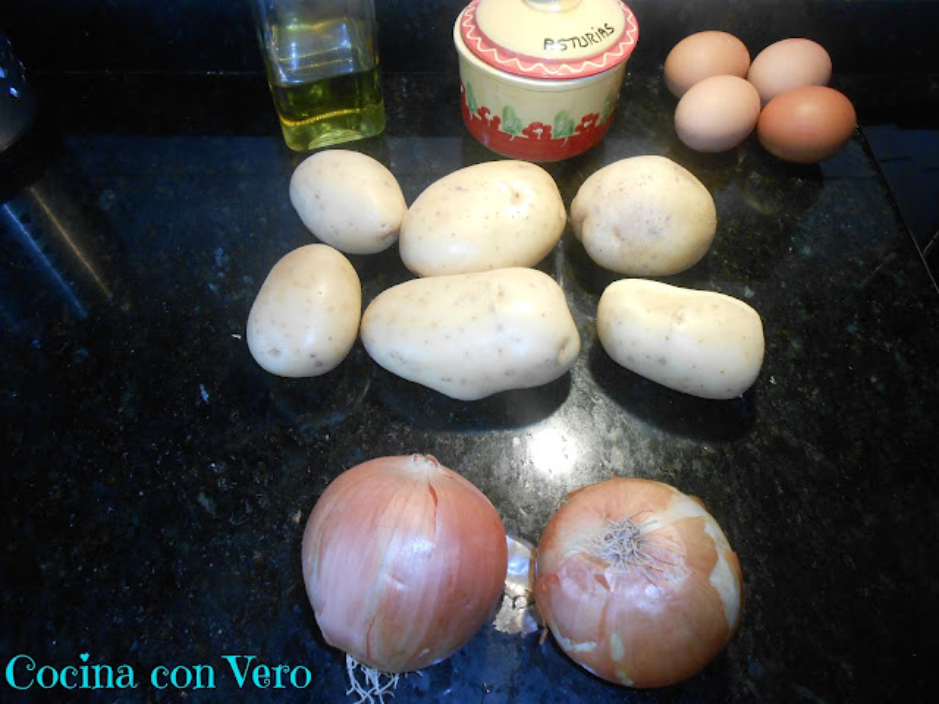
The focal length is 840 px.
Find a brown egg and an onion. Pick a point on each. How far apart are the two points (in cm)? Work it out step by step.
Brown egg: at (806, 123), depth: about 49.4 cm
Onion: at (402, 562), depth: about 34.7 cm
Gap across the image: about 31.5 cm
Depth gap = 49.4 - 34.7 = 14.7 cm
Straight-line distance = sqrt(gap across the image^2 + depth gap^2) = sqrt(31.5^2 + 14.7^2) = 34.8 cm
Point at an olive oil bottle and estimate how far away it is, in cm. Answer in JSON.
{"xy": [330, 109], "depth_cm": 52.6}
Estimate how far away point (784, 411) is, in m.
0.438
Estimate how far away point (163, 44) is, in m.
0.558
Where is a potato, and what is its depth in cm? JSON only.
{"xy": [473, 332], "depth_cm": 41.2}
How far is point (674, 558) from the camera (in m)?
0.350
